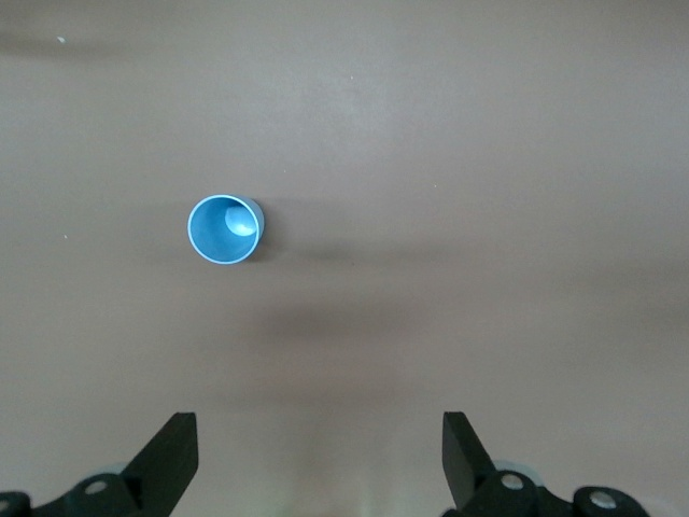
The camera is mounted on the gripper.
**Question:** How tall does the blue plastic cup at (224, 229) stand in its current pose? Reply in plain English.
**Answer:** I'd say 7.0 cm.

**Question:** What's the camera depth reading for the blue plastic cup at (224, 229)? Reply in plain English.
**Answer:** Somewhere near 55.6 cm.

